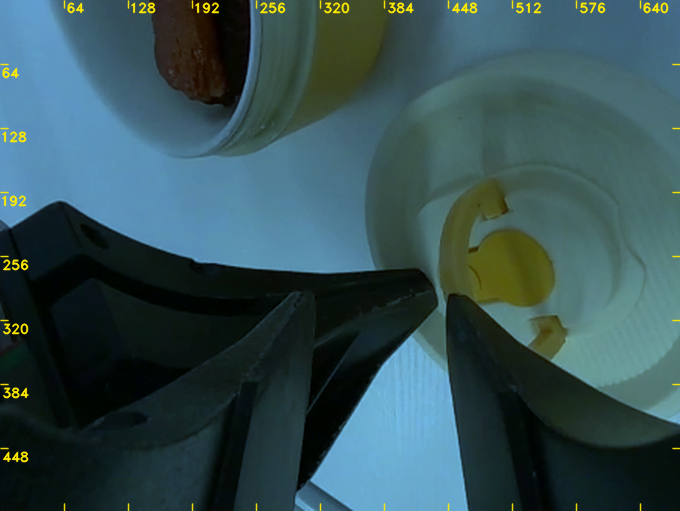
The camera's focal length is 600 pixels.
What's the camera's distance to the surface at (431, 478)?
281 millimetres
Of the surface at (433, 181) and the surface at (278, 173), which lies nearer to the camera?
the surface at (433, 181)
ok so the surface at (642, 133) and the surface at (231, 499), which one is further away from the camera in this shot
the surface at (642, 133)
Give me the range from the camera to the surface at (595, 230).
155 millimetres
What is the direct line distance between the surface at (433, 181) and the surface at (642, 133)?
64 millimetres
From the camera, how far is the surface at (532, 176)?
159 millimetres
